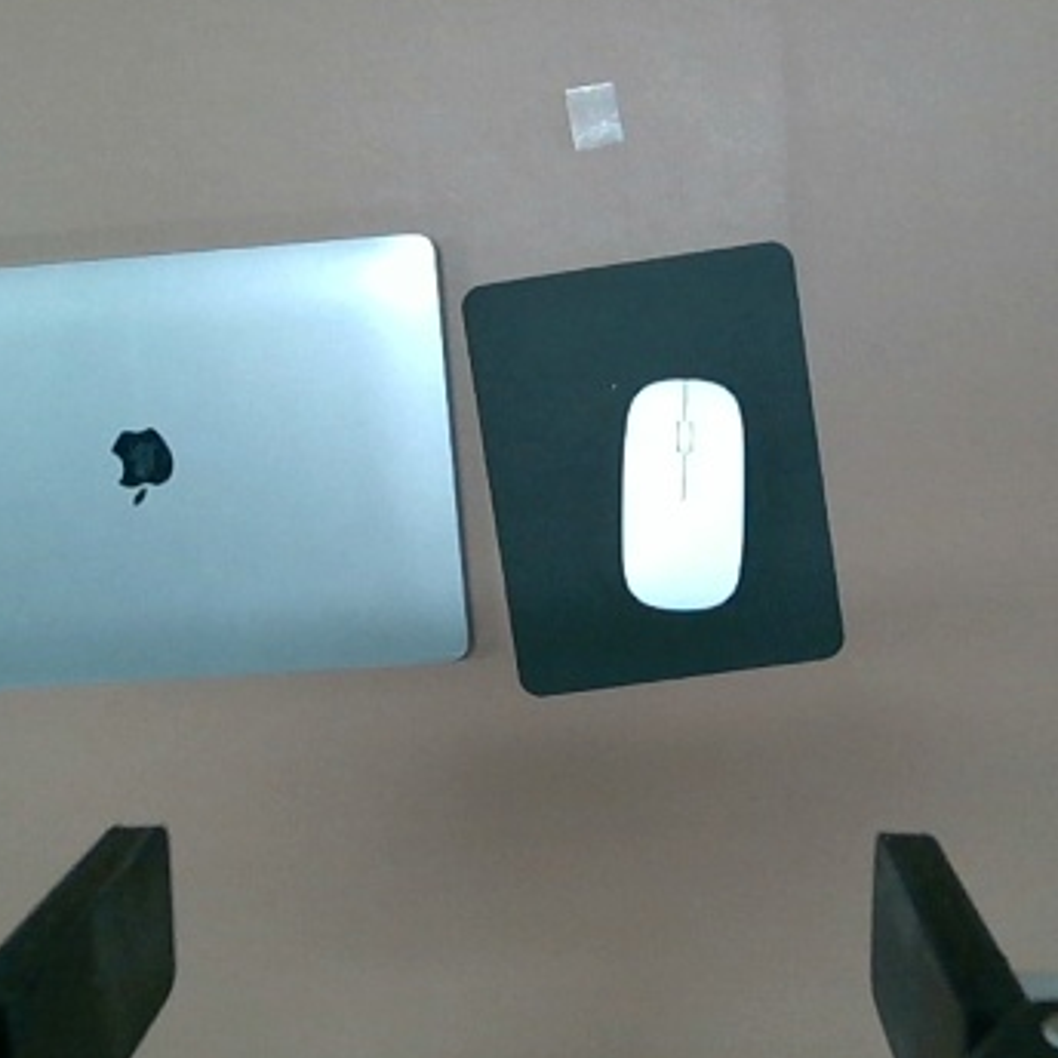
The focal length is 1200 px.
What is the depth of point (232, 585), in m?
0.590
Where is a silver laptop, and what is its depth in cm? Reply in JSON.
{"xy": [170, 465], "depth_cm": 58.7}
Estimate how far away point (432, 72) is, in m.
0.579
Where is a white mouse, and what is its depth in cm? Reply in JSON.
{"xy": [684, 425], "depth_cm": 57.7}
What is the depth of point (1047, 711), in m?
0.587
